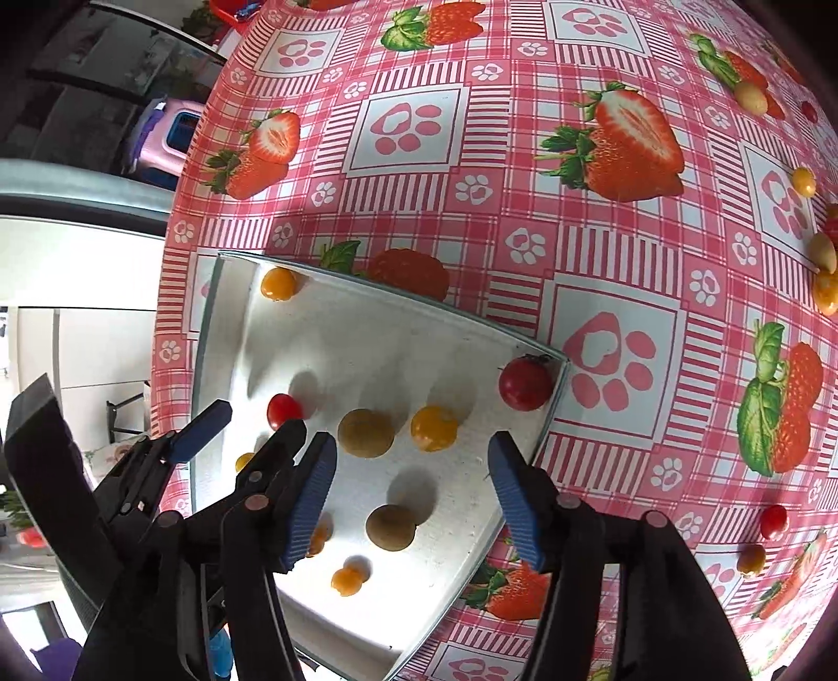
**Question:** If the red cherry tomato near x=283, y=407 tows the yellow fruit near x=432, y=424 behind it, which way is the pair heading in the image, right or left?
**Answer:** Left.

**Question:** Suppose the red cherry tomato near x=283, y=407 and the yellow fruit near x=432, y=424 swapped spots. In the image, which side of the red cherry tomato near x=283, y=407 would the yellow fruit near x=432, y=424 then be on: right or left?
**Answer:** Left.

